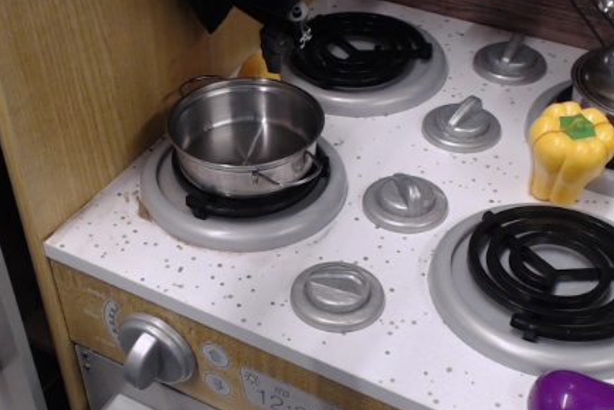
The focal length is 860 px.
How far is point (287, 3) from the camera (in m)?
0.52
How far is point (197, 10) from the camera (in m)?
0.57
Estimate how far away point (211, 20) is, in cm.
58.5
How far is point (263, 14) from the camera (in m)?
0.54
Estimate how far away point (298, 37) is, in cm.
53.0
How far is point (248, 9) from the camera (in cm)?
53.9
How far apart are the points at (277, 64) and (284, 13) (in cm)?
4.5
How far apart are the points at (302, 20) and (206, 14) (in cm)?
9.1
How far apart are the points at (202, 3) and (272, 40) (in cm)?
6.6
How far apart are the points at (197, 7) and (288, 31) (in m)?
0.07
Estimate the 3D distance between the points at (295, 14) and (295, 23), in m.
0.006
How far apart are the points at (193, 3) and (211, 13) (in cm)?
1.8
